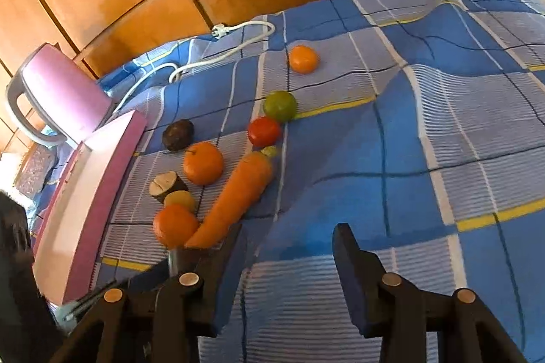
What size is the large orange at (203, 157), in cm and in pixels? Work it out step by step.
Real size ≈ 3.9 cm
Edge pixels: (203, 142), (203, 185)
Size in the image = 185 - 142 = 43 px
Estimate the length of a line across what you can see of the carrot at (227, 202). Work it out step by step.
Real size ≈ 2.3 cm
Edge pixels: (219, 196), (243, 214)
Size in the image = √((243 - 219)² + (214 - 196)²) = 30 px
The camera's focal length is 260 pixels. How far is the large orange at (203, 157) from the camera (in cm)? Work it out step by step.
Distance from the camera = focal length · real size / size in the image = 260 · 3.9 / 43 = 23.6 cm
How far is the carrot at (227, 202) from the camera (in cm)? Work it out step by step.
Distance from the camera = focal length · real size / size in the image = 260 · 2.3 / 30 = 19.9 cm
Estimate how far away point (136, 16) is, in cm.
44.6
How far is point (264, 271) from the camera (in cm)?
14.2
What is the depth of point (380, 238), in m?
0.152
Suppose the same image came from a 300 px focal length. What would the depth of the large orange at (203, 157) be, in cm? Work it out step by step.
Distance from the camera = focal length · real size / size in the image = 300 · 3.9 / 43 = 27.2 cm
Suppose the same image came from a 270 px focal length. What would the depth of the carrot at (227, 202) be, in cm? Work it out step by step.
Distance from the camera = focal length · real size / size in the image = 270 · 2.3 / 30 = 20.7 cm
